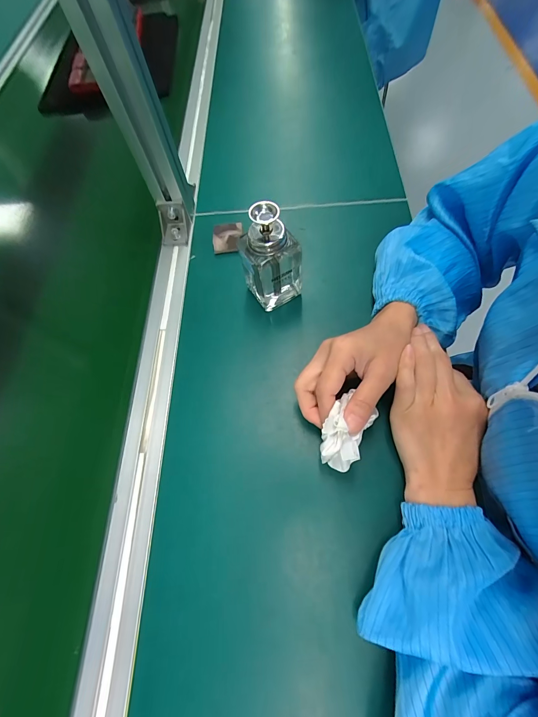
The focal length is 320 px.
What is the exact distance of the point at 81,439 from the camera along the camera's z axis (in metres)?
1.41

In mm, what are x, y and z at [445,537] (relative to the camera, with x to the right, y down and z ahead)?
(130, 131, 236)

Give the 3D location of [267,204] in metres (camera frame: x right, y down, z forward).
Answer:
(-0.001, -0.140, 0.293)

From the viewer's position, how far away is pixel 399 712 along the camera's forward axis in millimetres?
206

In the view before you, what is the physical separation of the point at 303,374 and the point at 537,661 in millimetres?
237

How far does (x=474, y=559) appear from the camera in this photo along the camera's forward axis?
0.22 meters

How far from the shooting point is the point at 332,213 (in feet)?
1.44

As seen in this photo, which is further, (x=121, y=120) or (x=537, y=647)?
(x=121, y=120)

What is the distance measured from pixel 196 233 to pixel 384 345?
0.30 m

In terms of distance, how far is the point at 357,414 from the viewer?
273 mm

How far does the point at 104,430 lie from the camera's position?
4.428 ft

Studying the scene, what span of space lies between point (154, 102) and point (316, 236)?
0.746 feet

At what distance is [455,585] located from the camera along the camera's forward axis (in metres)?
0.21

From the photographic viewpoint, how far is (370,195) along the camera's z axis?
1.31m

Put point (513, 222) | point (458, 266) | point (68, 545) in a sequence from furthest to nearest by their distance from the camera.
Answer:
1. point (68, 545)
2. point (458, 266)
3. point (513, 222)

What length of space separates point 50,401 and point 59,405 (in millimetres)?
36

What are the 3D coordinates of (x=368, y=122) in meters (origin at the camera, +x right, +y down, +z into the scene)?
(0.331, -0.776, 1.058)

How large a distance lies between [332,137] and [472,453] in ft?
3.55

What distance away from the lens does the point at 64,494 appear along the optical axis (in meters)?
1.34

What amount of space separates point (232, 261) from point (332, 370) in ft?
0.77

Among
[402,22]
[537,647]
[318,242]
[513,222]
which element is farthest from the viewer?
[402,22]

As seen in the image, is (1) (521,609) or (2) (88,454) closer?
(1) (521,609)

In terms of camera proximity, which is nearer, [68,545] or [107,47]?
[107,47]
